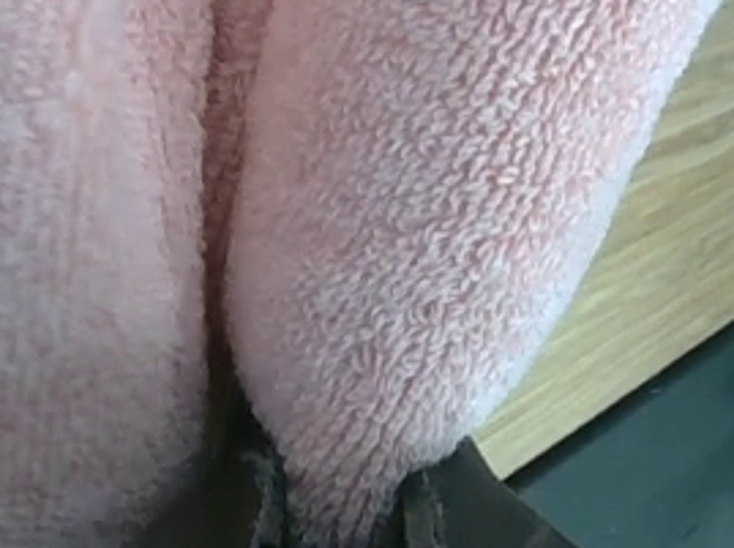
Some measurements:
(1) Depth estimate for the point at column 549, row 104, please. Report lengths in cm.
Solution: 12 cm.
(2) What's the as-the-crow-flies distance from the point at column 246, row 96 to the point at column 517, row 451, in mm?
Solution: 134 mm.
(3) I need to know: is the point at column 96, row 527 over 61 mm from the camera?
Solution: Yes.
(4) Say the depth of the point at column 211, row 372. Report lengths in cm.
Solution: 13 cm.
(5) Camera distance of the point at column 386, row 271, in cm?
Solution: 12 cm.
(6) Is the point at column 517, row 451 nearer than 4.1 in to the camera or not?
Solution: No.
